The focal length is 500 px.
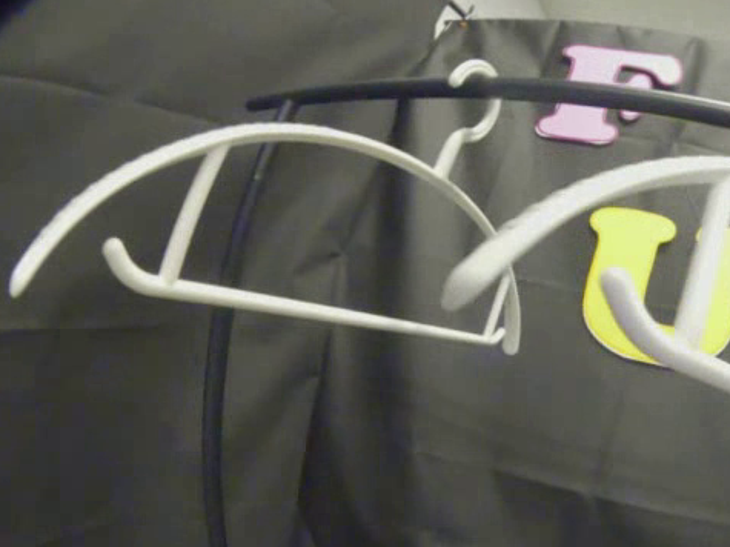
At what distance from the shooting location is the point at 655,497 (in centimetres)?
62.8

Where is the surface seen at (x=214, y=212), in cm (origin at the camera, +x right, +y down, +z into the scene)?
(-28.9, -13.5, 88.6)

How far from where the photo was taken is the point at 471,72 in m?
0.284

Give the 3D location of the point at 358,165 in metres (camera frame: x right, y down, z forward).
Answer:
(-0.029, -0.267, 1.071)

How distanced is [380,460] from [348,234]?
52.4 centimetres

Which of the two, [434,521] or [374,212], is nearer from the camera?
[434,521]

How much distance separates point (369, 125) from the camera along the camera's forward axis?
42.99 inches

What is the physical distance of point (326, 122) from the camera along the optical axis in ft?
3.351

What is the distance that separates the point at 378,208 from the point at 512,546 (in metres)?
0.806

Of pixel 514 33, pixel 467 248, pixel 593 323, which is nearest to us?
pixel 593 323

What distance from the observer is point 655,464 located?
648 millimetres

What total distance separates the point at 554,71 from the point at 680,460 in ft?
3.259

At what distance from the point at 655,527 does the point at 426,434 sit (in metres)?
0.466

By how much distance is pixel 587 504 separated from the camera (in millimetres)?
685

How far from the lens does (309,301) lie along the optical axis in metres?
0.989

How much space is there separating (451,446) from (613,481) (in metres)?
0.308

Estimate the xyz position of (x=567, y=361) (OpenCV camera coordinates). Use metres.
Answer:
(0.350, 0.173, 0.784)

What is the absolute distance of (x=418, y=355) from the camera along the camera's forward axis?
0.916 metres

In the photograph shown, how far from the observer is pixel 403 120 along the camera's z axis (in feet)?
3.635

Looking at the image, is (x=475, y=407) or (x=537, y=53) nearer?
(x=475, y=407)

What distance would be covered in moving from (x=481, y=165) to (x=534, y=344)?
448mm

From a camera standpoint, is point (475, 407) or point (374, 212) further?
point (374, 212)

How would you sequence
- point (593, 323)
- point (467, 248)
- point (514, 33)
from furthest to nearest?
point (514, 33)
point (467, 248)
point (593, 323)
